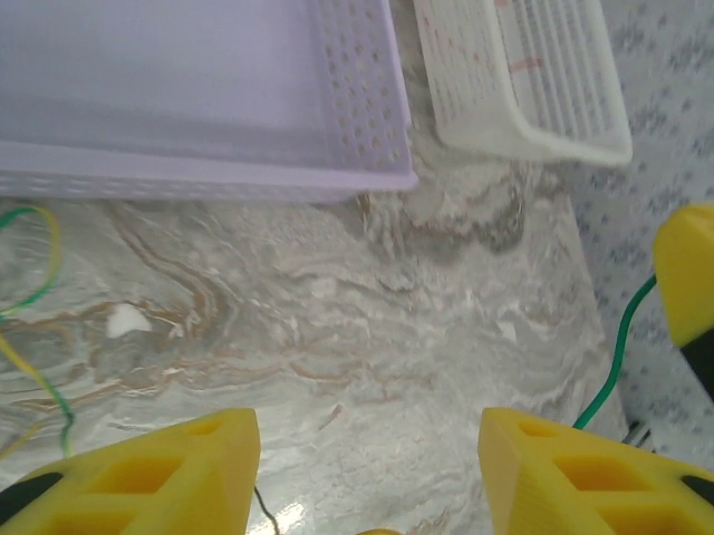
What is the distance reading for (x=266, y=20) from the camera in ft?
1.084

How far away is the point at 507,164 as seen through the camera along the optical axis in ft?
1.713

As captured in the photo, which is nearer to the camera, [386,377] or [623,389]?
[386,377]

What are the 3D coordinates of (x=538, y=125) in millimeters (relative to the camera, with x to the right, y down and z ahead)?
(225, -183, 558)

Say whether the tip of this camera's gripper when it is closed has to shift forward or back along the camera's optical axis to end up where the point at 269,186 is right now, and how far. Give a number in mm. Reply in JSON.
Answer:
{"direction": "forward", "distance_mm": 127}

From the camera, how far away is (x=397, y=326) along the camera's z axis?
1.191 ft

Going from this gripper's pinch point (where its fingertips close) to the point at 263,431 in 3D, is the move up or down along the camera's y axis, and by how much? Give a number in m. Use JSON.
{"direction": "down", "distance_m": 0.068}

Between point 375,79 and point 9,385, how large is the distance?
0.280 metres

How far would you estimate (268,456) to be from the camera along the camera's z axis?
0.274m

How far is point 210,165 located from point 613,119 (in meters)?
0.489

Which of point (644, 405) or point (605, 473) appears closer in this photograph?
point (605, 473)

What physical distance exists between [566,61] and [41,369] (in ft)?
1.982

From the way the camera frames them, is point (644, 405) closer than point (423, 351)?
No

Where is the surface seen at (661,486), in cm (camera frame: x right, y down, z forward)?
(4.2, 3.1, 6.1)

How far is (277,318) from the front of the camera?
0.969 ft

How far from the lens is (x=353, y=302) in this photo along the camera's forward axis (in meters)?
0.338

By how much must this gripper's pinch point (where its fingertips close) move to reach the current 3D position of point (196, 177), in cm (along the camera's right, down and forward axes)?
(-7.5, -7.5, 10.0)

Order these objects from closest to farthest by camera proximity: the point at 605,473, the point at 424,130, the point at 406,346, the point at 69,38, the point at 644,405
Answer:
the point at 605,473 < the point at 69,38 < the point at 406,346 < the point at 424,130 < the point at 644,405

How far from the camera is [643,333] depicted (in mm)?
633

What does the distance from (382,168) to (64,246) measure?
0.193 meters

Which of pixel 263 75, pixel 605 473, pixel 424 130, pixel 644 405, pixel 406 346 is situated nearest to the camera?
pixel 605 473

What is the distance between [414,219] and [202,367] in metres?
0.226

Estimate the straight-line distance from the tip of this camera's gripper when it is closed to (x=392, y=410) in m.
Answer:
0.263

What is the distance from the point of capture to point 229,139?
29.4 cm

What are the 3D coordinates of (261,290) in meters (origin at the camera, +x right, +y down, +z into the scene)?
(-0.067, 0.015, 0.292)

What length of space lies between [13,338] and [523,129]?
0.357 m

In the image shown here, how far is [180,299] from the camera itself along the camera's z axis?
25.8 cm
